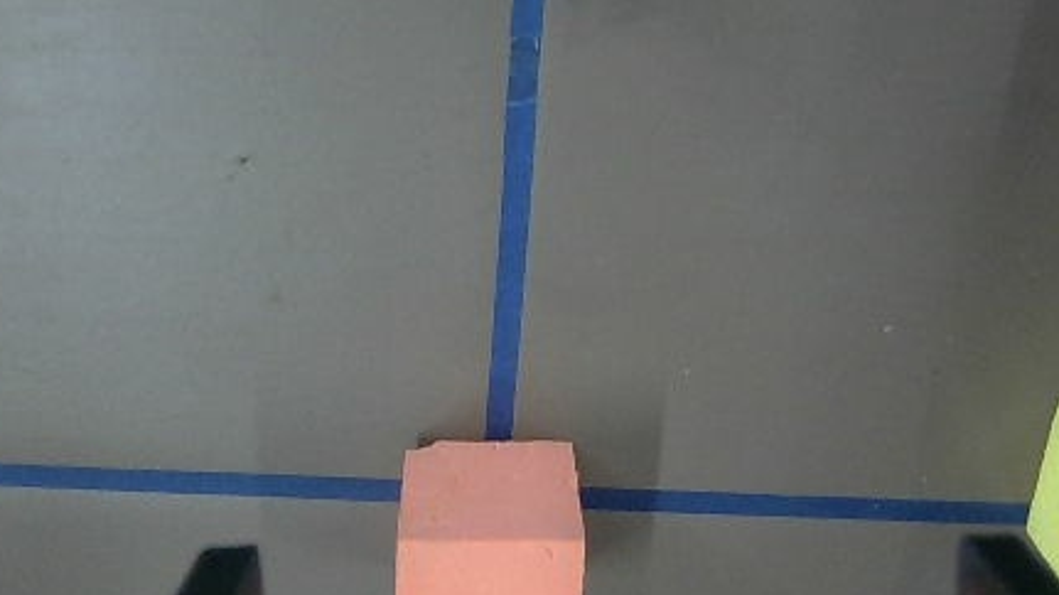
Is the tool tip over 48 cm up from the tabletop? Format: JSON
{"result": false}

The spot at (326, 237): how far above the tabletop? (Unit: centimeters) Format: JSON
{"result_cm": 0}

